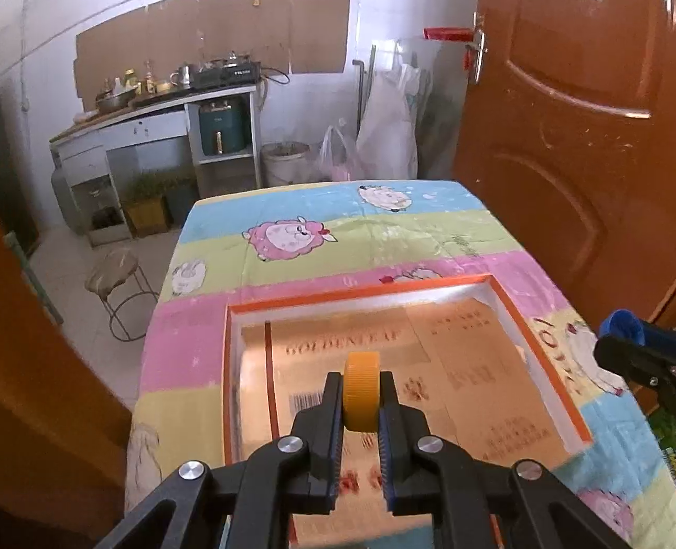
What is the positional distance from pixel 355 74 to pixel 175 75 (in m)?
1.101

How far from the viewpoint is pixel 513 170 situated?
75.2cm

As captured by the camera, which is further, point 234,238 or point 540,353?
point 234,238

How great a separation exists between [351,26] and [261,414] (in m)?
2.086

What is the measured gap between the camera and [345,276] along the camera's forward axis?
0.393 meters

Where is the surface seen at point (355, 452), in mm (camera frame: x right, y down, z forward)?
(12, 140, 226)

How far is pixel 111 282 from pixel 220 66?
42.68 inches

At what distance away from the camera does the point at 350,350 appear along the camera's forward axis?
0.993ft

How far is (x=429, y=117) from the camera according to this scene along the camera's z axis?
144.4 cm

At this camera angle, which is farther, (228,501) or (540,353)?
(540,353)

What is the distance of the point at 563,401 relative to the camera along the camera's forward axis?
228 mm

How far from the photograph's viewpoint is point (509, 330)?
312 millimetres

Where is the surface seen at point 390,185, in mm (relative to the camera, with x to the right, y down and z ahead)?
(100, -174, 603)

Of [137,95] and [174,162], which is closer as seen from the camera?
[137,95]

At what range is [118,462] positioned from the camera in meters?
0.195

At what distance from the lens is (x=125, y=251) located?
1.087 metres

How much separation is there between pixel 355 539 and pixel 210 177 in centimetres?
176.7
